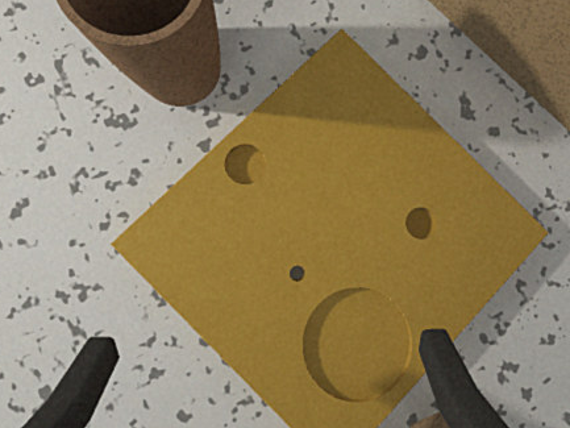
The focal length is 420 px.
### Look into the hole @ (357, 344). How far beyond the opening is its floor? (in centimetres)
0.4

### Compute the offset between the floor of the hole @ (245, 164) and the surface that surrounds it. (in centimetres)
0.5

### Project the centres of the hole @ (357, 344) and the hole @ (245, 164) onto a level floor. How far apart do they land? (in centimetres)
9.8

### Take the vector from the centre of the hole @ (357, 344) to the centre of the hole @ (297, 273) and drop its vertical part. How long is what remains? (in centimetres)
4.2

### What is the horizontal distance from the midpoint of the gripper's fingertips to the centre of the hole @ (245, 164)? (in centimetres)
7.1

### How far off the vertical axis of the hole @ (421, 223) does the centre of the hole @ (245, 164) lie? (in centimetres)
8.8

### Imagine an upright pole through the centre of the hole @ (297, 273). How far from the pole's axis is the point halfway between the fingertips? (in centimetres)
2.3

